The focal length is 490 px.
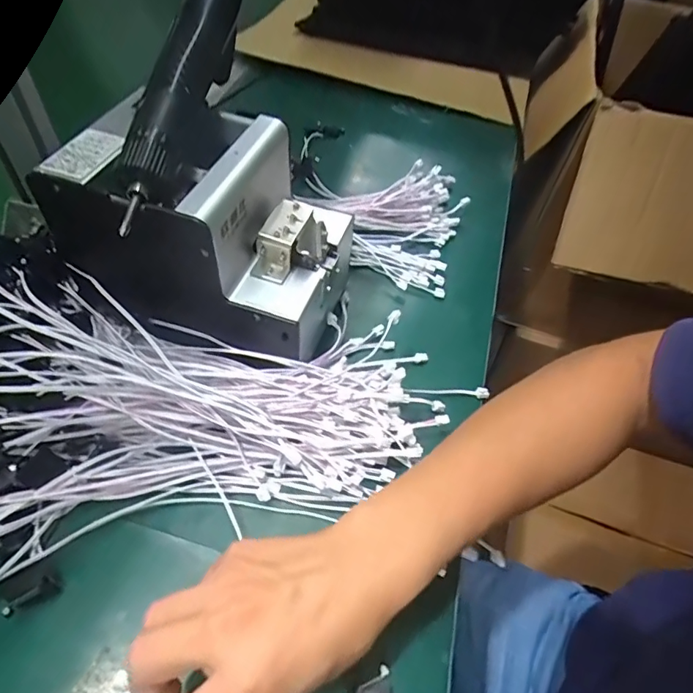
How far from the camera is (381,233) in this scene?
49.3cm

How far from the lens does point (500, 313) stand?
0.877m

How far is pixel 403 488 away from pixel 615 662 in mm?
243

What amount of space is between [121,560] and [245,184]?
252 millimetres

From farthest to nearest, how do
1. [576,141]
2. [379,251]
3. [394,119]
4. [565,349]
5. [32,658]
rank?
[565,349], [394,119], [576,141], [379,251], [32,658]

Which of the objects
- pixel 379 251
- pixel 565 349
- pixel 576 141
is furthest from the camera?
pixel 565 349

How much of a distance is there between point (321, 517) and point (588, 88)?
22.21 inches

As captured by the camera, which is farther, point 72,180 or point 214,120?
point 214,120

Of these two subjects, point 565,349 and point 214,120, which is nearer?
point 214,120

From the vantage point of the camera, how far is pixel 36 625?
0.285 meters

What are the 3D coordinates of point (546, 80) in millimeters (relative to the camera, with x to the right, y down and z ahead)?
(251, -333, 619)

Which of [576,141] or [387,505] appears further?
[576,141]

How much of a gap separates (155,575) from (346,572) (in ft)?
0.444

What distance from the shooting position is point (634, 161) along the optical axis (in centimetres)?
65.6

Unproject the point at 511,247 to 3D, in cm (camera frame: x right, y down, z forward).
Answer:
(25.4, -15.3, 76.0)

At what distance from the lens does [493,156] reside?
0.654 m

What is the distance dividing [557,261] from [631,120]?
33.5 centimetres

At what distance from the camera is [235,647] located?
8.39 inches

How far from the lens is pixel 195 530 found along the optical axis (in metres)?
0.319

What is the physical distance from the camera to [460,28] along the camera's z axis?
69.8 cm

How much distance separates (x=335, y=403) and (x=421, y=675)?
0.555 ft

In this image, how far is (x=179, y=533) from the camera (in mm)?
318

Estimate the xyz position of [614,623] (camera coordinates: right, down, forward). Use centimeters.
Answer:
(21.7, 22.4, 39.9)
